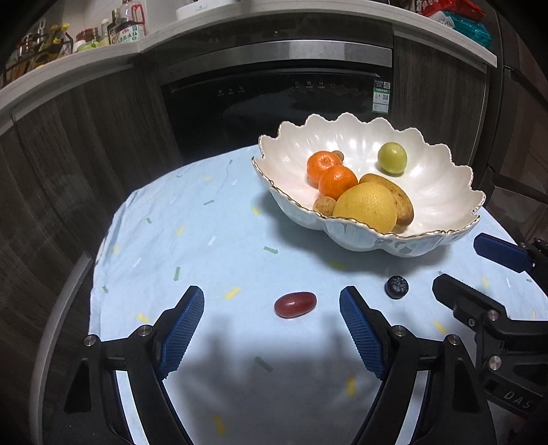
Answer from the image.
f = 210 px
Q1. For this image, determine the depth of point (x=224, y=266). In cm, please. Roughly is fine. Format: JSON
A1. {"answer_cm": 20}

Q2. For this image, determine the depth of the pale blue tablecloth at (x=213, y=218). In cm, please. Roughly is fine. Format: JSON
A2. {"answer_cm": 25}

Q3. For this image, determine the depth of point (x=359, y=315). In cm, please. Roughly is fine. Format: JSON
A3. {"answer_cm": 9}

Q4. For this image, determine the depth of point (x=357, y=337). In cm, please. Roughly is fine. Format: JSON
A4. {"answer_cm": 9}

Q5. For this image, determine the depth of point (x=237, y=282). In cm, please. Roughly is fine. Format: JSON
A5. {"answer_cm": 18}

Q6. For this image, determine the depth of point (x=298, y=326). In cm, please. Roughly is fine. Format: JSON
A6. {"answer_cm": 15}

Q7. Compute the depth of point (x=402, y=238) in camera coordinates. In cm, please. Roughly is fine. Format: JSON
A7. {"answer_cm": 13}

